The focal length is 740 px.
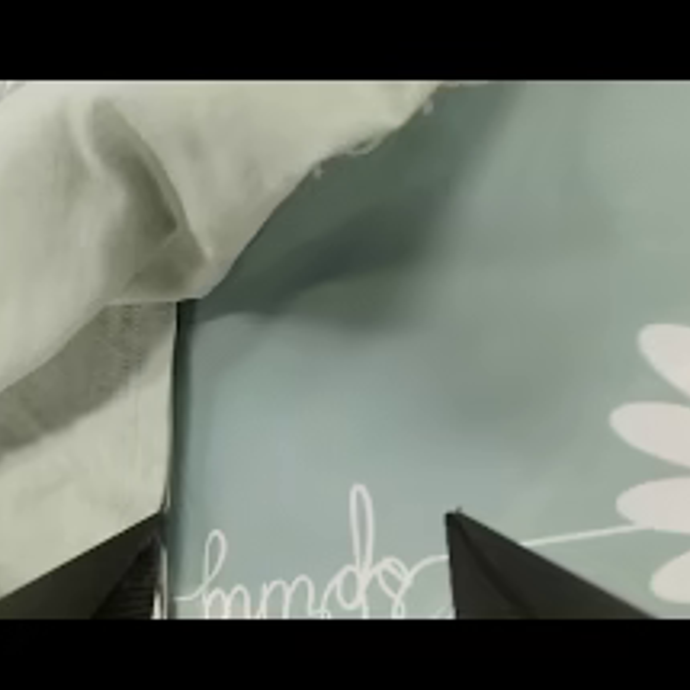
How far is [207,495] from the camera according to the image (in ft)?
0.852

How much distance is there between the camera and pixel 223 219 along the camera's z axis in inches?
8.81

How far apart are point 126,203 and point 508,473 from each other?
0.466 ft

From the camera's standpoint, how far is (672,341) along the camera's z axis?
0.175 m

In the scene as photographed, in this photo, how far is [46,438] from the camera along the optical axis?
0.972ft

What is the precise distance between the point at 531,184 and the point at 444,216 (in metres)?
0.023

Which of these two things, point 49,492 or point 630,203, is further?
point 49,492

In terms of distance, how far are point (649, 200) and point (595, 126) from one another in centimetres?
2.1

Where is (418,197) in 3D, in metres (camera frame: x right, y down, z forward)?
(0.019, -0.039, 0.198)

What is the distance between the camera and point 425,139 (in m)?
0.194

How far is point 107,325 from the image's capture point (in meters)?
0.266

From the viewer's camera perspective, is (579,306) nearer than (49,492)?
Yes

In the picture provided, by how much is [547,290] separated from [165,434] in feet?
0.482

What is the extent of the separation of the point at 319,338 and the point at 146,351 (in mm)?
74

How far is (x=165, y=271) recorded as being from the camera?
0.240 meters

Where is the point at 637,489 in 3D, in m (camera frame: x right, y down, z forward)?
(0.072, 0.036, 0.186)

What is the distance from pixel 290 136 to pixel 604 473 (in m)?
0.123

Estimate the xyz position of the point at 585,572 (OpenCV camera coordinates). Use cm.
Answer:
(6.3, 6.0, 19.5)

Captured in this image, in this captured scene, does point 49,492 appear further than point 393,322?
Yes

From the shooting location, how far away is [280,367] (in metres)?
0.231

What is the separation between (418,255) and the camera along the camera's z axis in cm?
20.1
